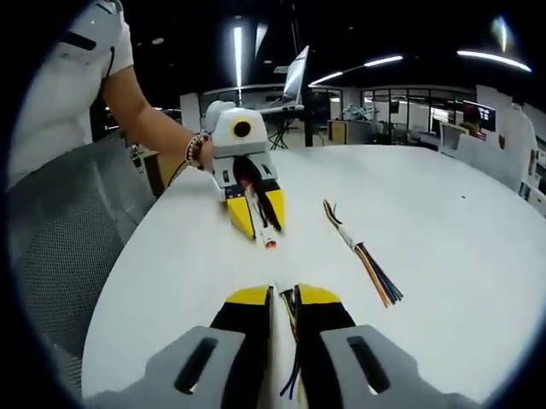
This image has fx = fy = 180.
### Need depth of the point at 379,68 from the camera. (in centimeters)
It's roughly 358.2 centimeters from the lens.

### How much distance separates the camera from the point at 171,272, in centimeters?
About 14.3 centimeters.

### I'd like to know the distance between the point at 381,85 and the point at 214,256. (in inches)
Approximately 258.5 inches.

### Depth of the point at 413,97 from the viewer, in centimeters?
Roughly 340.7 centimeters.

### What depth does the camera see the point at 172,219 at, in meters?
It's roughly 0.233 meters from the lens.

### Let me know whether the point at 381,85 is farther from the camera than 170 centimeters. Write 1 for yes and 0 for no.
1

